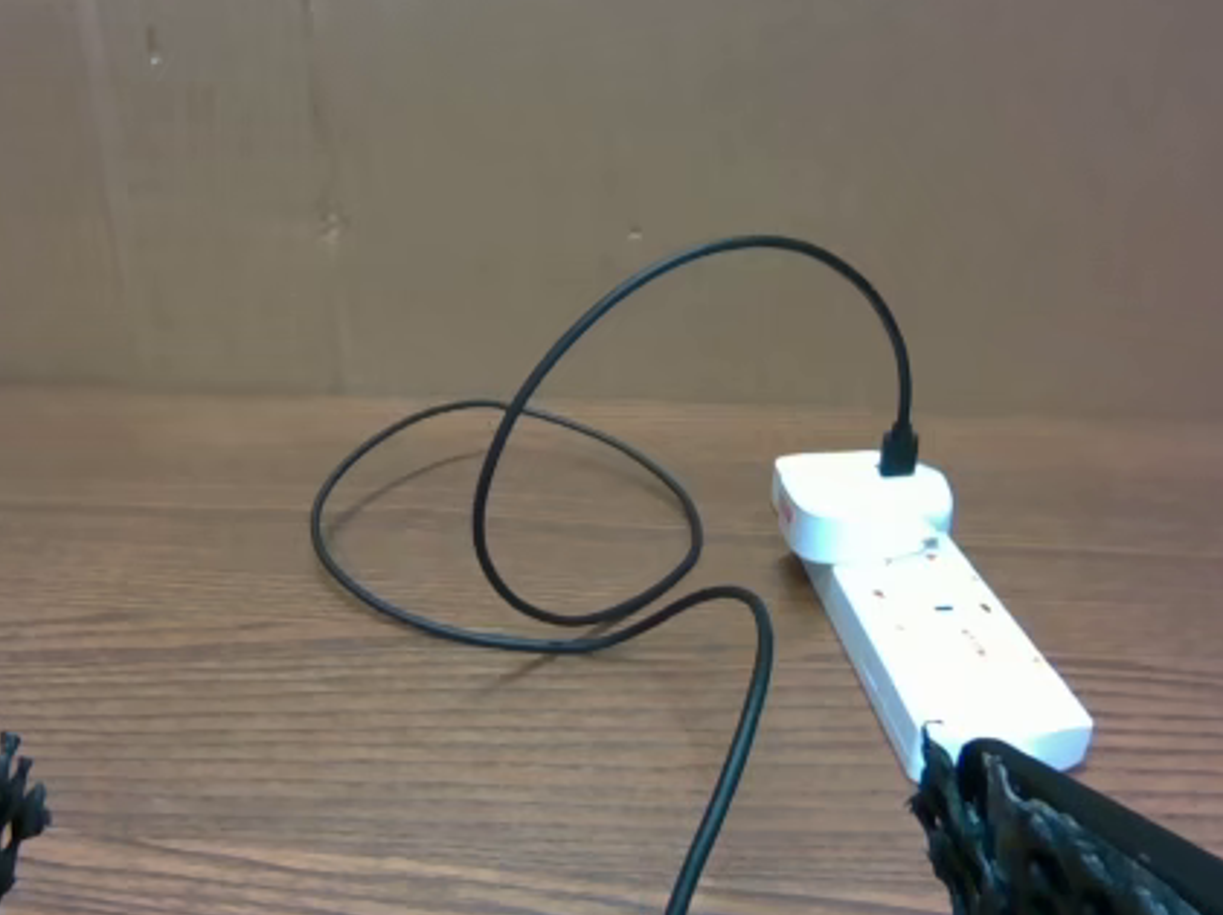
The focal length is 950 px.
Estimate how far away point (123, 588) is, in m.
0.44
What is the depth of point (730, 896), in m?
0.29
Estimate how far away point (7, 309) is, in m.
0.66
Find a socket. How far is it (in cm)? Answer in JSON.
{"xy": [933, 617], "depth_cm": 36.8}
